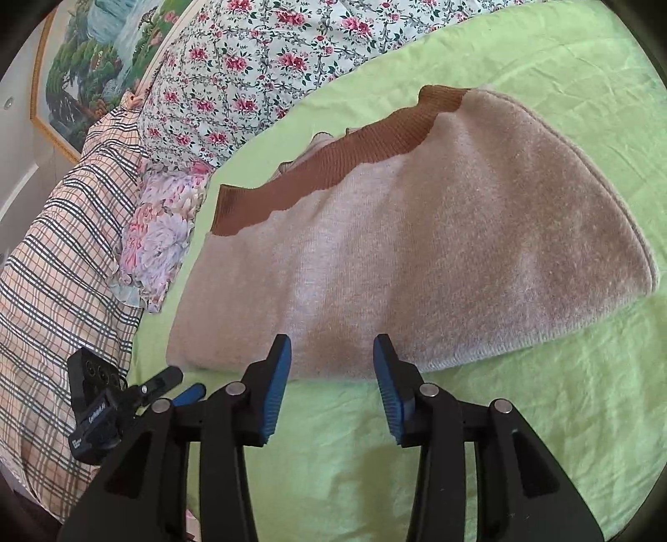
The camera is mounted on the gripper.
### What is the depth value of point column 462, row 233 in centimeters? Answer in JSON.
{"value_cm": 12.2}

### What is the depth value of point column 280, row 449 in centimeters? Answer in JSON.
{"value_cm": 15.8}

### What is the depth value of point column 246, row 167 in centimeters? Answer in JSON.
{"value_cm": 48.2}

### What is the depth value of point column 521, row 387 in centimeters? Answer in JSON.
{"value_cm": 8.2}

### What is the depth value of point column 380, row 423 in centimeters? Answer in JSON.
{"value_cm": 12.9}

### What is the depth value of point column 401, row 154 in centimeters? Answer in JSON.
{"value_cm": 19.9}

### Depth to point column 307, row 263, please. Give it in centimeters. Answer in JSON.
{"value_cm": 18.3}

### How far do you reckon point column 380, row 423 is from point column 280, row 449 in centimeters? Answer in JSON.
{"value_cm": 8.6}

